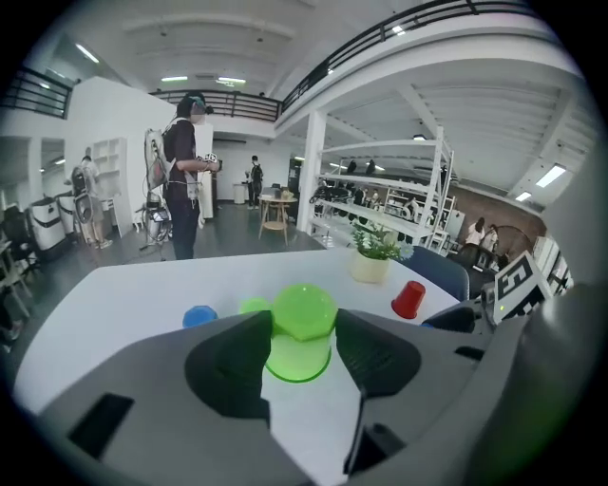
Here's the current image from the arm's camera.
nearest pick (the spot at (315,201), the spot at (307,258)): the spot at (307,258)
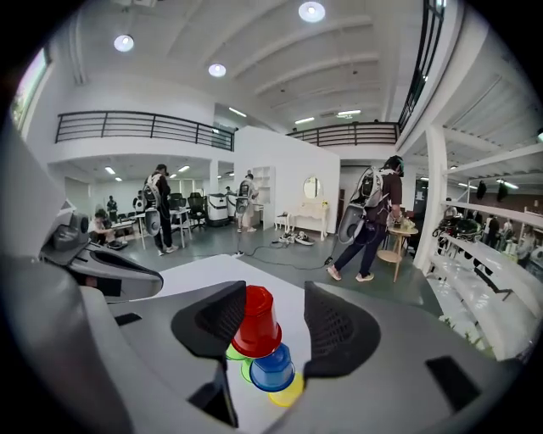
nearest pick (the spot at (381,257), the spot at (256,178)): the spot at (381,257)
